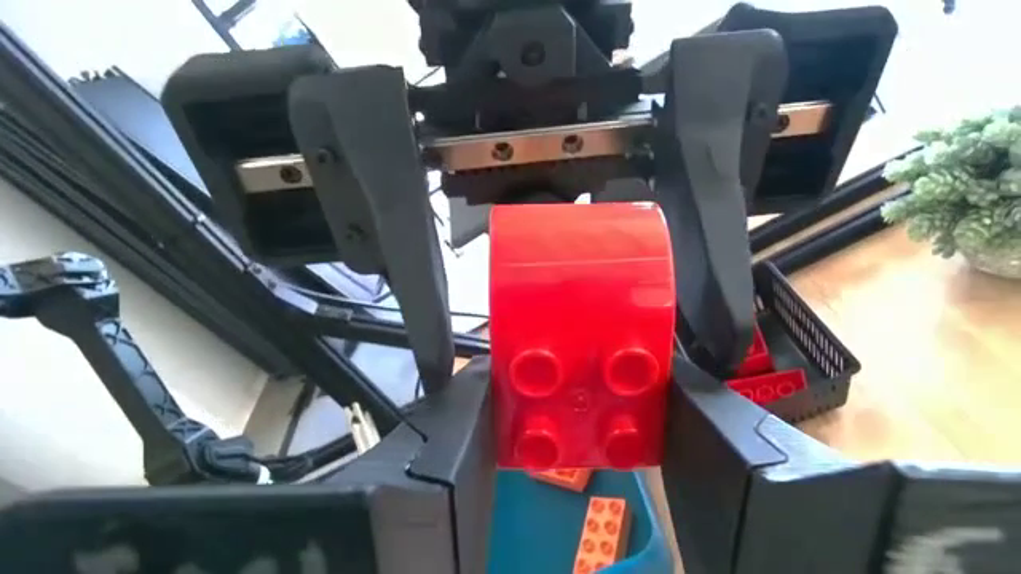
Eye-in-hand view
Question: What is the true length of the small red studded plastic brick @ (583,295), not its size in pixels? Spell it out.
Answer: five centimetres

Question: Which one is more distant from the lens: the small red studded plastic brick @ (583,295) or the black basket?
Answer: the black basket

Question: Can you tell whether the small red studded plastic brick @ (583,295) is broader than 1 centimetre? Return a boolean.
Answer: true

